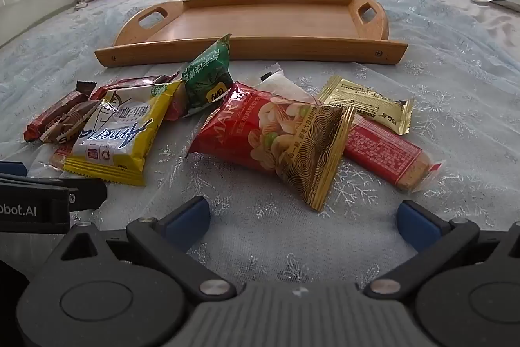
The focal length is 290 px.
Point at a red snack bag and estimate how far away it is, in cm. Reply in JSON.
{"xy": [262, 131], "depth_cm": 15.1}
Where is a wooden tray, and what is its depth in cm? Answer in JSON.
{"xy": [270, 26], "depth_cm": 38.0}
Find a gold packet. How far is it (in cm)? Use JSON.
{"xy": [340, 92], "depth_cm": 22.9}
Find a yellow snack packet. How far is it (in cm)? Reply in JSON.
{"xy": [114, 143], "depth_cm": 16.2}
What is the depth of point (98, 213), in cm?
13.8
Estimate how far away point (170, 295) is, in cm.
5.0
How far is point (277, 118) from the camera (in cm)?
15.4
